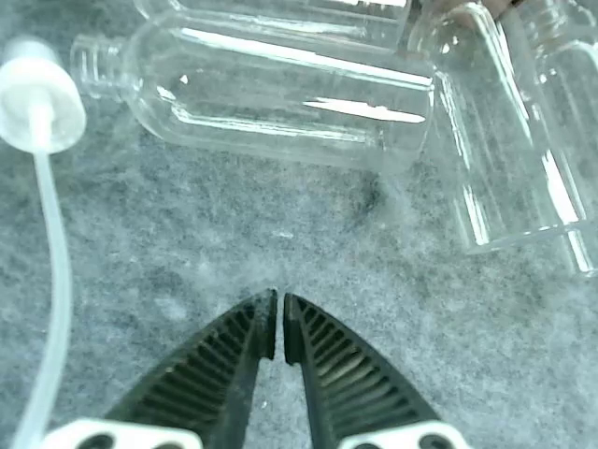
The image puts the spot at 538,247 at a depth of 17.4 cm.
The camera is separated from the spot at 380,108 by 17.3 cm.
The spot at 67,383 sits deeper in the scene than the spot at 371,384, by 3.8 cm.
